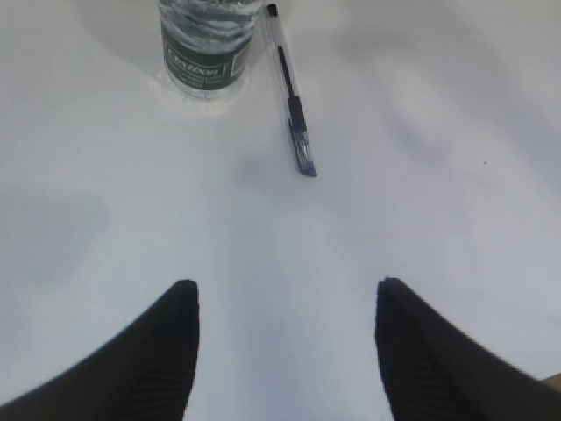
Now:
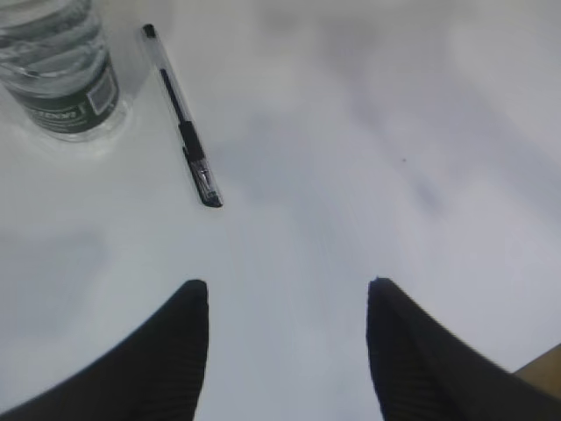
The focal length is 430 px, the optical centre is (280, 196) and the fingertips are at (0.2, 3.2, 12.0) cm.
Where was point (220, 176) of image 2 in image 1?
[317, 149]
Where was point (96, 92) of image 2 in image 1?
[238, 57]
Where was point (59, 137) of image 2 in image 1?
[189, 91]
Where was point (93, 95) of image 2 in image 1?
[236, 58]
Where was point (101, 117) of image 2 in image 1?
[230, 81]
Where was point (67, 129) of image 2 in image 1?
[202, 85]
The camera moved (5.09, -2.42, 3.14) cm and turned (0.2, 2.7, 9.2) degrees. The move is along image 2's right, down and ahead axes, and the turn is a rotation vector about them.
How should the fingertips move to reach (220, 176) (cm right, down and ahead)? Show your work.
In image 1: (317, 149)
Lens distortion: small
Corrected for the turn = (317, 149) rotated by (-0.2, -2.7, -9.2) degrees = (289, 147)
Parallax in x = 289 − 220 = 69 px
Pixels from centre = 289 − 280 = 9 px
Depth = (focal length × move right − pixels from centre × move ahead) ÷ parallax = (430 × 5.09 − 9 × 3.14) ÷ 69 = (2188.7 − 28.26) ÷ 69 = 2160.44 ÷ 69 = 31.3 cm
Right of the camera = (x − centre x) × depth ÷ focal length = (220 − 280) × 31.3 ÷ 430 = -4.4 cm
Down from the camera = (y − centre y) × depth ÷ focal length = (176 − 196) × 31.3 ÷ 430 = -1.5 cm
From the fingertips = (right, down, depth) − fingertips = (-4.4, -1.5, 31.3) − (0.2, 3.2, 12.0) = (-4.6, -4.7, 19.3) cm
If I closed now, would that point be between the fingertips? no
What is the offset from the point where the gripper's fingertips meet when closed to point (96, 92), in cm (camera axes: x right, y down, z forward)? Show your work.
In image 1: (238, 57)
Lens distortion: small
Corrected for the turn = (238, 57) rotated by (-0.2, -2.7, -9.2) degrees = (196, 68)
Parallax in x = 196 − 96 = 100 px
Pixels from centre = 196 − 280 = -84 px
Depth = (focal length × move right − pixels from centre × move ahead) ÷ parallax = (430 × 5.09 − (-84) × 3.14) ÷ 100 = (2188.7 − (-263.76)) ÷ 100 = 2452.46 ÷ 100 = 24.5 cm
Right of the camera = (x − centre x) × depth ÷ focal length = (96 − 280) × 24.5 ÷ 430 = -10.5 cm
Down from the camera = (y − centre y) × depth ÷ focal length = (92 − 196) × 24.5 ÷ 430 = -5.9 cm
From the fingertips = (right, down, depth) − fingertips = (-10.5, -5.9, 24.5) − (0.2, 3.2, 12.0) = (-10.7, -9.1, 12.5) cm
If I closed now, would that point be between the fingertips? no
